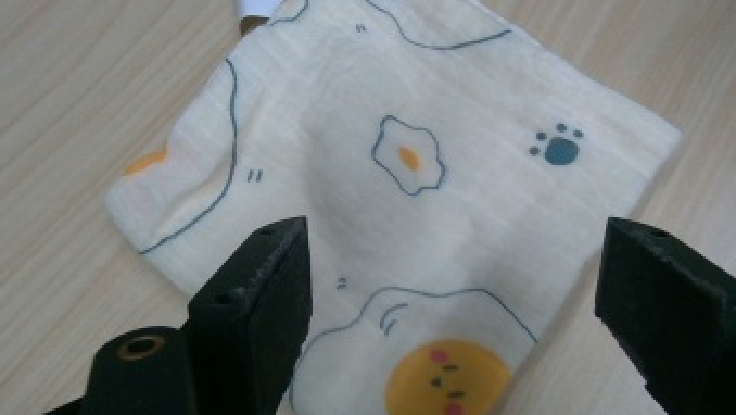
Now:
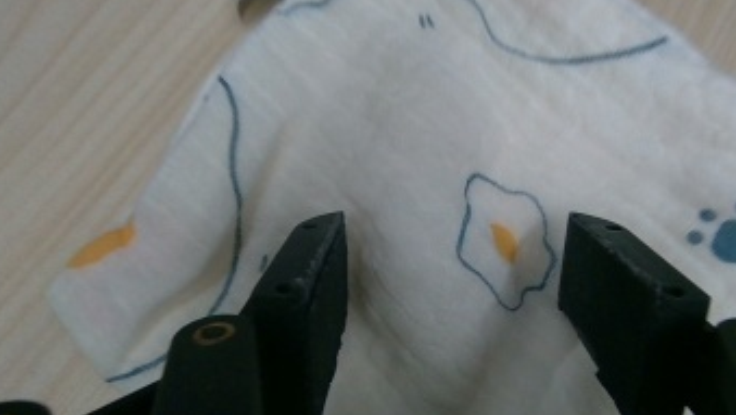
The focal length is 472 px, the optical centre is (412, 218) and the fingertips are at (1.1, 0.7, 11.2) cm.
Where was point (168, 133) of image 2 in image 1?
[197, 90]
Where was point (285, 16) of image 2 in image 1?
[270, 26]
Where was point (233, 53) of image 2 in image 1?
[235, 45]
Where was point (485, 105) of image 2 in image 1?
[398, 76]
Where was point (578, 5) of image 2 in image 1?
[455, 14]
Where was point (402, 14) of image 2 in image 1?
[345, 23]
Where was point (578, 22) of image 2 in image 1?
[455, 24]
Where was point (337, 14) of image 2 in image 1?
[303, 24]
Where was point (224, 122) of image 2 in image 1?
[228, 84]
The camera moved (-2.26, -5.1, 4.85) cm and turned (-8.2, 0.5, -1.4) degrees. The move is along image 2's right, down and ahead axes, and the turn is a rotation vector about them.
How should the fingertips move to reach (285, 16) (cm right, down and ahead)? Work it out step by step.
Same point in image 1: (270, 26)
Lens distortion: small
With the camera's turn undone = (270, 26) rotated by (8.2, -0.5, 1.4) degrees = (261, -63)
Shift in y = -63 - 16 = -79 px
Pixels from centre = -63 - 218 = -281 px
Depth = (focal length * move down - pixels from centre * move ahead) / shift = (472 * (-5.1) - (-281) * 4.85) / (-79) = (-2407.2 - (-1362.85)) / (-79) = -1044.35 / (-79) = 13.2 cm
Right of the camera = (x - centre x) * depth / focal length = (285 - 412) * 13.2 / 472 = -3.6 cm
Down from the camera = (y - centre y) * depth / focal length = (16 - 218) * 13.2 / 472 = -5.6 cm
Offset = (right, down, depth) - fingertips = (-3.6, -5.6, 13.2) - (1.1, 0.7, 11.2) = (-4.7, -6.3, 2.0) cm
If I closed now, would that point be between the fingertips? no
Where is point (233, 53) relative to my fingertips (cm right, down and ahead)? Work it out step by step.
Same point in image 1: (235, 45)
Lens distortion: small
With the camera's turn undone = (235, 45) rotated by (8.2, -0.5, 1.4) degrees = (224, -42)
Shift in y = -42 - 53 = -95 px
Pixels from centre = -42 - 218 = -260 px
Depth = (focal length * move down - pixels from centre * move ahead) / shift = (472 * (-5.1) - (-260) * 4.85) / (-95) = (-2407.2 - (-1261)) / (-95) = -1146.2 / (-95) = 12.1 cm
Right of the camera = (x - centre x) * depth / focal length = (233 - 412) * 12.1 / 472 = -4.6 cm
Down from the camera = (y - centre y) * depth / focal length = (53 - 218) * 12.1 / 472 = -4.2 cm
Offset = (right, down, depth) - fingertips = (-4.6, -4.2, 12.1) - (1.1, 0.7, 11.2) = (-5.7, -4.9, 0.9) cm
If I closed now, would that point be between the fingertips? no
